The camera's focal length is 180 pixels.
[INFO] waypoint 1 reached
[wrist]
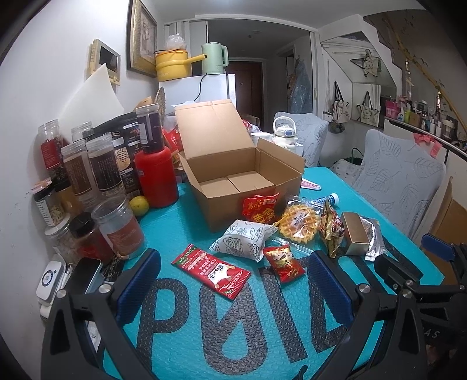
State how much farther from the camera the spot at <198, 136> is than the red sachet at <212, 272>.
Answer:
roughly 0.266 meters
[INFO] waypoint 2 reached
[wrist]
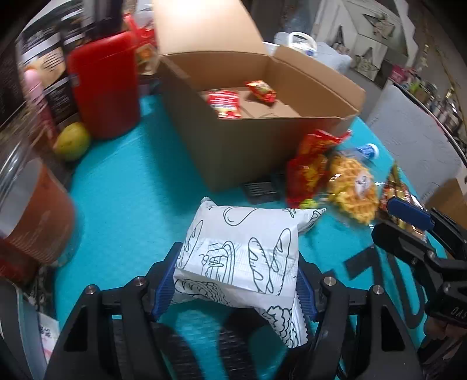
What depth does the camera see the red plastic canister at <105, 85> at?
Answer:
roughly 0.144 meters
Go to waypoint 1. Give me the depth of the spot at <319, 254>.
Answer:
roughly 0.098 meters
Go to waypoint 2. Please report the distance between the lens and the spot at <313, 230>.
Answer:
roughly 0.169 meters
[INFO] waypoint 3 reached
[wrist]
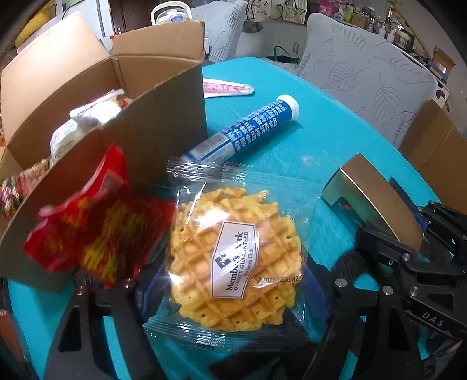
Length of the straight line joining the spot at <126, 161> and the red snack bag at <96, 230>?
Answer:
roughly 0.048 meters
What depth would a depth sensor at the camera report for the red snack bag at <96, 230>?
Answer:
roughly 0.086 meters
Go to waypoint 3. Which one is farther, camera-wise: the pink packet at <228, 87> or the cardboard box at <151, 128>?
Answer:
the pink packet
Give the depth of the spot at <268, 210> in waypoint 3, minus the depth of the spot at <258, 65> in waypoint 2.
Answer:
-0.196 meters
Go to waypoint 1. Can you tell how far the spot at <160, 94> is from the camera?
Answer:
roughly 0.681 meters
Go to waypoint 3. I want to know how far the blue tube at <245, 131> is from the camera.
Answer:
roughly 0.150 meters
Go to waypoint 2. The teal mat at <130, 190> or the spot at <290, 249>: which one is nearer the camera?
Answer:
the spot at <290, 249>
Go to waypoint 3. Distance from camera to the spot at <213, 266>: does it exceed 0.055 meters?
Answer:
yep
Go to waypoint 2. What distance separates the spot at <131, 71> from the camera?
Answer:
roughly 0.162 meters
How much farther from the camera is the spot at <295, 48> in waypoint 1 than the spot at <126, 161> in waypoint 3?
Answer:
1.708 meters
